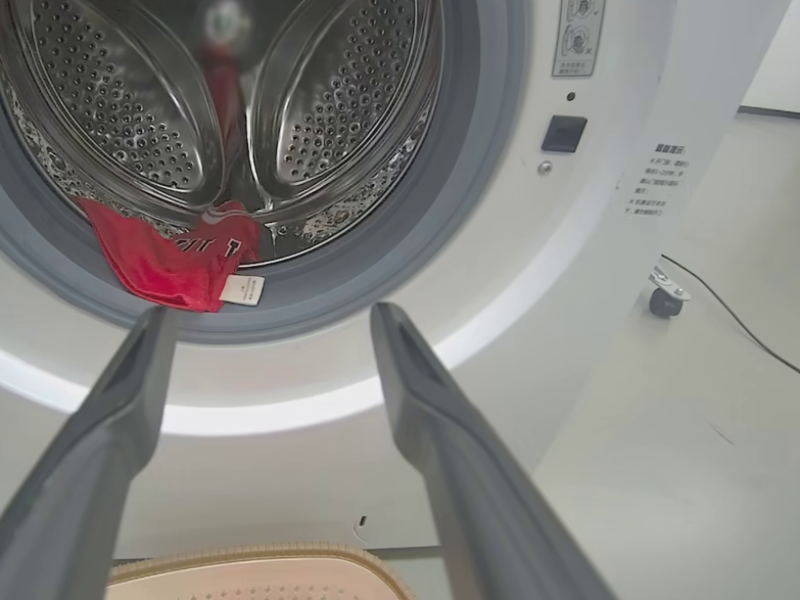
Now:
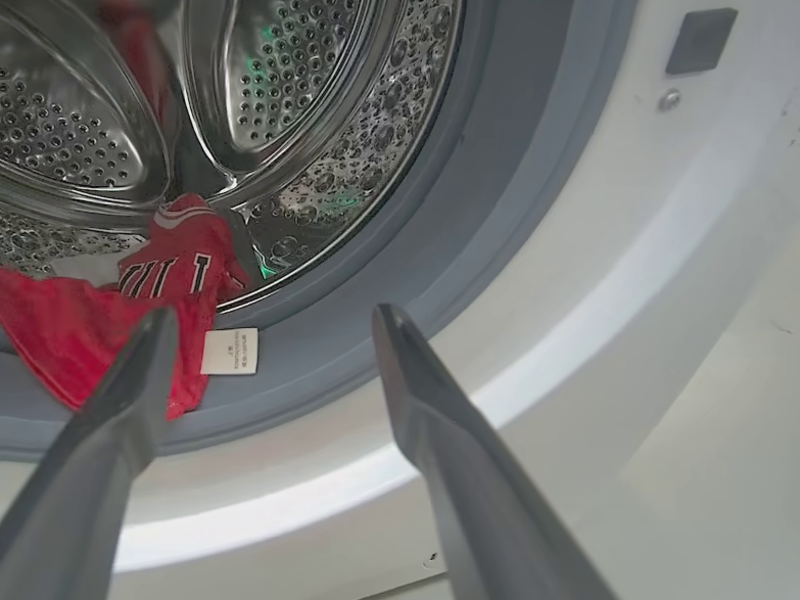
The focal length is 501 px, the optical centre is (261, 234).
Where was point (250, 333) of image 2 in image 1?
[259, 280]
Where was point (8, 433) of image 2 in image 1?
[94, 290]
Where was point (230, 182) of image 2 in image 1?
[267, 205]
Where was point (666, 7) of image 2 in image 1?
[539, 109]
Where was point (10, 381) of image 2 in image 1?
[98, 265]
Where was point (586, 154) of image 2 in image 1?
[490, 192]
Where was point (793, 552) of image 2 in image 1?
out of view
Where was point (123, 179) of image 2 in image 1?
[184, 183]
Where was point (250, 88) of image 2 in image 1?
[299, 135]
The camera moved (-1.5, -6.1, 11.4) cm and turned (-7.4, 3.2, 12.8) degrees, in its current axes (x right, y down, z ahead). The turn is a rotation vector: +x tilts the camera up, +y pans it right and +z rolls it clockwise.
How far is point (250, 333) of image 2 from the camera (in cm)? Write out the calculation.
In image 1: (259, 280)
Lens distortion: small
With the camera's turn undone = (259, 280) rotated by (7.4, -3.2, -12.8) degrees = (234, 218)
Shift in y = 218 - 333 = -115 px
Pixels from centre = 218 - 234 = -16 px
Depth = (focal length * move down - pixels from centre * move ahead) / shift = (501 * (-6.1) - (-16) * 11.4) / (-115) = (-3056.1 - (-182.4)) / (-115) = -2873.7 / (-115) = 25.0 cm
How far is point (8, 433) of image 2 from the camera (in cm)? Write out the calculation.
In image 1: (94, 290)
Lens distortion: small
With the camera's turn undone = (94, 290) rotated by (7.4, -3.2, -12.8) degrees = (74, 265)
Shift in y = 265 - 433 = -168 px
Pixels from centre = 265 - 234 = 31 px
Depth = (focal length * move down - pixels from centre * move ahead) / shift = (501 * (-6.1) - 31 * 11.4) / (-168) = (-3056.1 - 353.4) / (-168) = -3409.5 / (-168) = 20.3 cm
